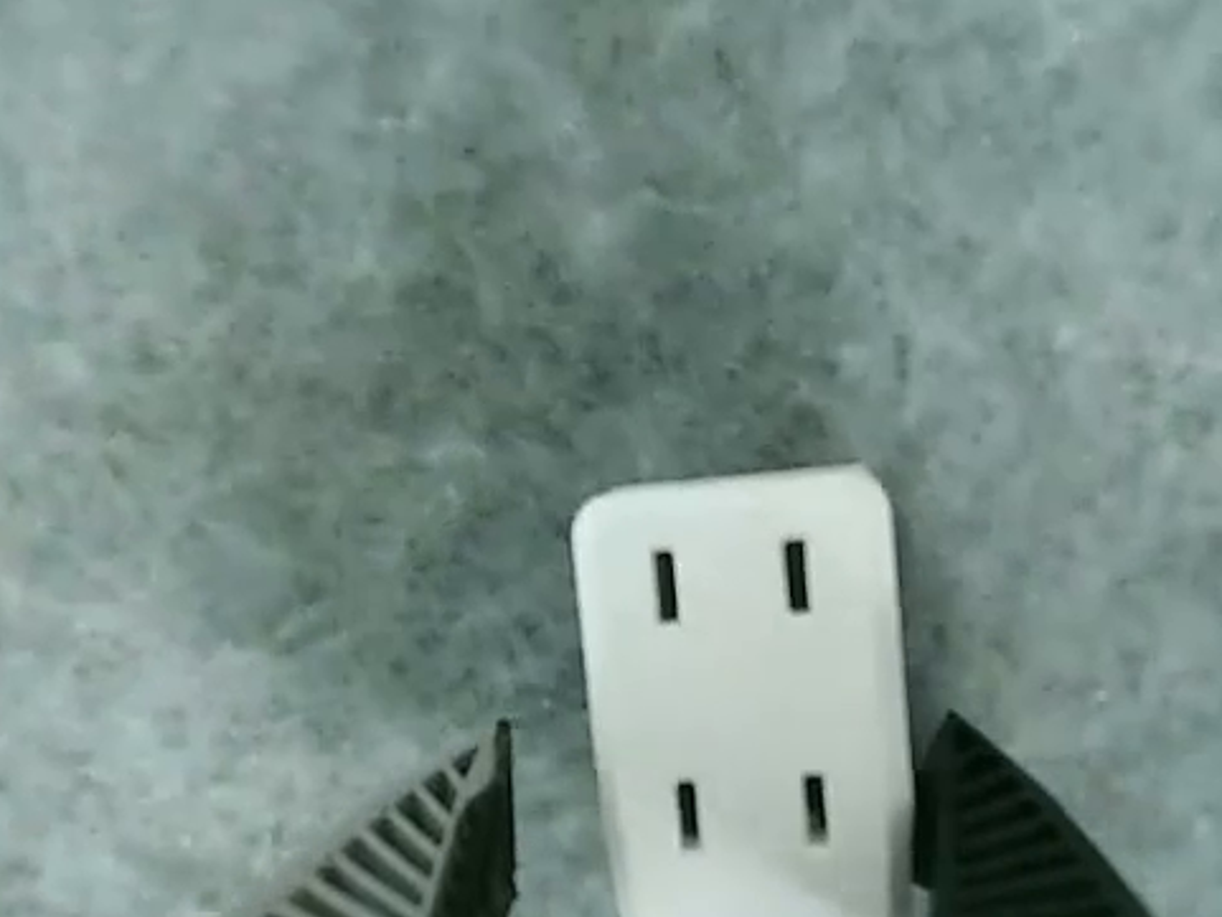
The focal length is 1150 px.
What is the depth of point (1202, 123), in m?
0.10
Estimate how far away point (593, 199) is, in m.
0.10
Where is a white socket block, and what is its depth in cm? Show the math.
Position in the image: (735, 598)
Opposite edges: (598, 771), (907, 741)
Apparent size = √((907 − 598)² + (771 − 741)²) = 310 px
Actual size ≈ 2.7 cm
Depth = focal length × actual size / apparent size = 1150 × 2.7 / 310 = 10.0 cm
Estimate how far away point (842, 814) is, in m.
0.10
